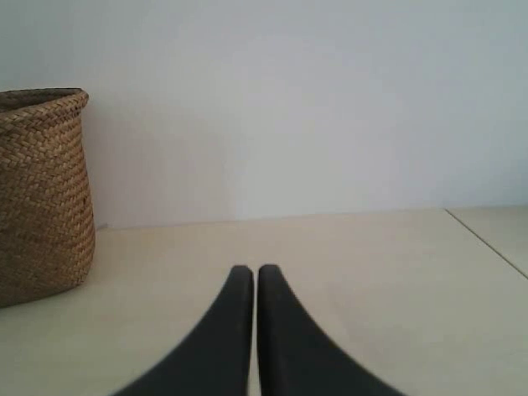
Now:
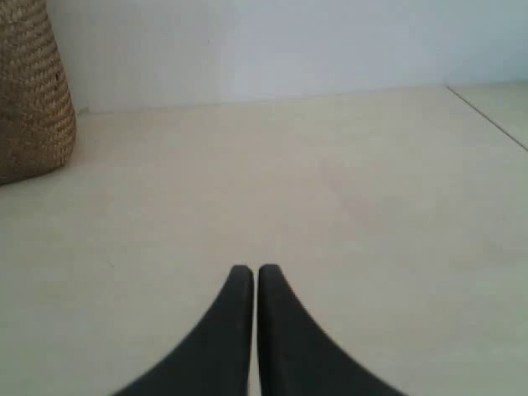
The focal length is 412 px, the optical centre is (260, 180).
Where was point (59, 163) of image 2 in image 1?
[76, 282]
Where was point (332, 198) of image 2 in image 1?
[341, 325]
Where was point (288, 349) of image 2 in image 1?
on the gripper
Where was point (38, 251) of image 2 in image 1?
[49, 378]
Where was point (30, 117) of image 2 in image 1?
[55, 239]
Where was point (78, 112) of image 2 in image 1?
[98, 228]
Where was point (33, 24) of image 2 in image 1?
[70, 156]
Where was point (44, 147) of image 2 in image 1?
[64, 267]
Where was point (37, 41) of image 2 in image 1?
[71, 171]
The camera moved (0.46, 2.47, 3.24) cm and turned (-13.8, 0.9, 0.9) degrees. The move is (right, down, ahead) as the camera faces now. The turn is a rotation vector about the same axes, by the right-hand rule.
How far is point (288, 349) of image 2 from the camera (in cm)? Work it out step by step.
Same point in image 1: it moves with the camera, so can't triangulate
Estimated depth ≈ 7.4 cm
